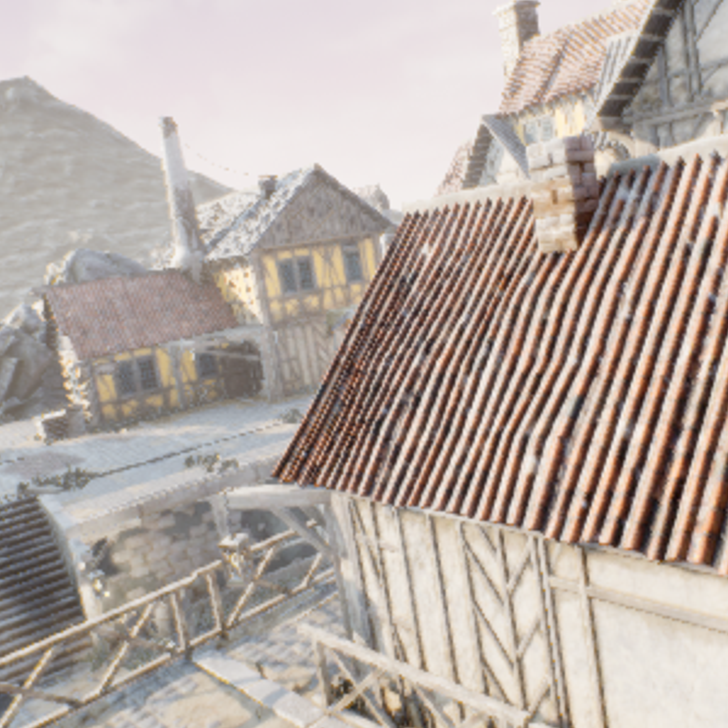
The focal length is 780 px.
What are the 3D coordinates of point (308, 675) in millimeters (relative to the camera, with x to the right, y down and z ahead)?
(-730, 4203, 10690)

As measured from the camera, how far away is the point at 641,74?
13682 millimetres

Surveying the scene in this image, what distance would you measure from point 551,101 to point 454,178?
9.68 metres

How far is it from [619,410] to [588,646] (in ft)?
6.74

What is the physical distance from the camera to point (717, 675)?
228 inches

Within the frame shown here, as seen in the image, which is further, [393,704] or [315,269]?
[315,269]

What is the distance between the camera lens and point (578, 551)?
21.3ft

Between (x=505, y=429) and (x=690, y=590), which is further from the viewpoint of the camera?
(x=505, y=429)

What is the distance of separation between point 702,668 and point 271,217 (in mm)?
26313

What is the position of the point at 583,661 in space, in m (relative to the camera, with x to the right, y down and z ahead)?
(1.92, 2.59, 6.76)

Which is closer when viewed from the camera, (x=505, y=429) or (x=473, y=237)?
(x=505, y=429)

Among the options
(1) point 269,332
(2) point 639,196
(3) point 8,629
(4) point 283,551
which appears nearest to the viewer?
(2) point 639,196

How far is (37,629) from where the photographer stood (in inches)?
782

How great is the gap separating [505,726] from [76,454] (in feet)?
76.0

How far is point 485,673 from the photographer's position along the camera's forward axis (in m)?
7.71

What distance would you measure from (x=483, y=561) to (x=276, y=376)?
2444 centimetres

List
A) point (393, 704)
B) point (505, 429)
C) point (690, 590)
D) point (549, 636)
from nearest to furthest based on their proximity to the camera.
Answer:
point (690, 590), point (549, 636), point (505, 429), point (393, 704)

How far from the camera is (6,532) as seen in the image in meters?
21.7

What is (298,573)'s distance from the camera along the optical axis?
72.3 feet

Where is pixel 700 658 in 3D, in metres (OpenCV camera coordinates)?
(2.58, 2.25, 5.88)

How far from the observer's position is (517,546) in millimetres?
7047

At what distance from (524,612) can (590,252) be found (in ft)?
12.2

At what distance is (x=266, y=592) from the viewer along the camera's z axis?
70.5 feet
